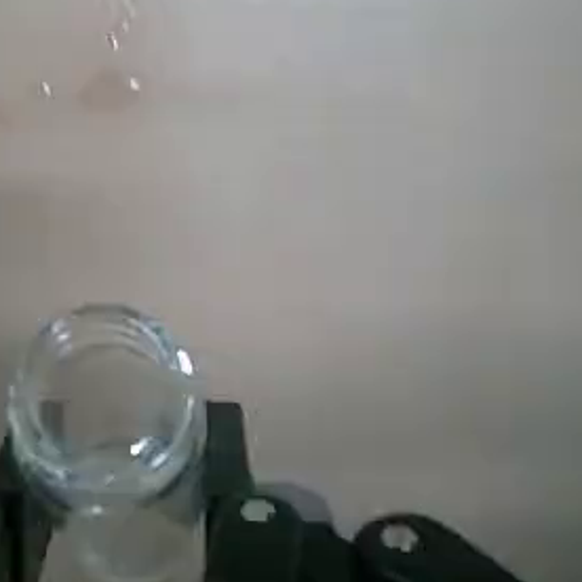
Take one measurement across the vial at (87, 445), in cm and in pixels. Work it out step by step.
Actual size ≈ 3.0 cm
Edge pixels: (13, 445), (203, 445)
Size in pixels = 203 − 13 = 190 px
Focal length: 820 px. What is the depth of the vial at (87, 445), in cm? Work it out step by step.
Depth = focal length × actual size / size in pixels = 820 × 3.0 / 190 = 12.9 cm
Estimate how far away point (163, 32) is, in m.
0.339
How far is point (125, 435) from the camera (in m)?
0.130
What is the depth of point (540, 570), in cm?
24.1
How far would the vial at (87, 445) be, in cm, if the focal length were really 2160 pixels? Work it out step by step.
Depth = focal length × actual size / size in pixels = 2160 × 3.0 / 190 = 34.1 cm
